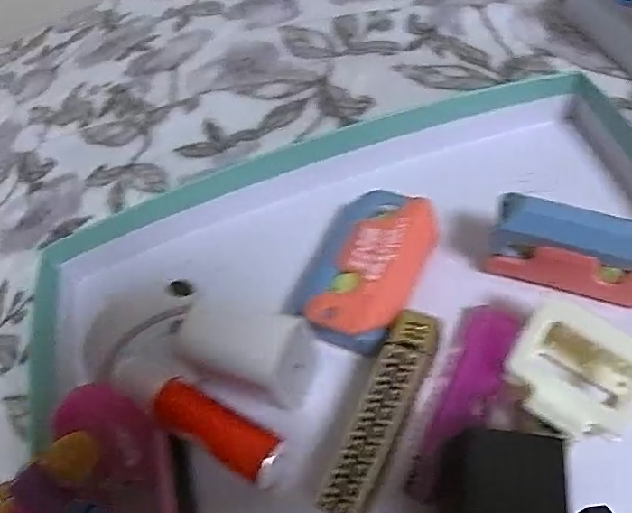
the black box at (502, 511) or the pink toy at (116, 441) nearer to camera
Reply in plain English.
Comparing the black box at (502, 511) with the pink toy at (116, 441), the nearer to the camera is the black box.
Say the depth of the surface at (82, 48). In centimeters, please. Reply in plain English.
The surface at (82, 48) has a depth from the camera of 44.9 cm.
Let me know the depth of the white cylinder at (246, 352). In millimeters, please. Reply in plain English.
The white cylinder at (246, 352) sits 189 mm from the camera.
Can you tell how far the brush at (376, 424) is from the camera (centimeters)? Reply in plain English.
The z-distance from the camera to the brush at (376, 424) is 18.7 cm.
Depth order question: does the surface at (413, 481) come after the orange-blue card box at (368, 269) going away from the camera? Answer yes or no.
no
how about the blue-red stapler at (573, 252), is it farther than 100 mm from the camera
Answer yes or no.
yes
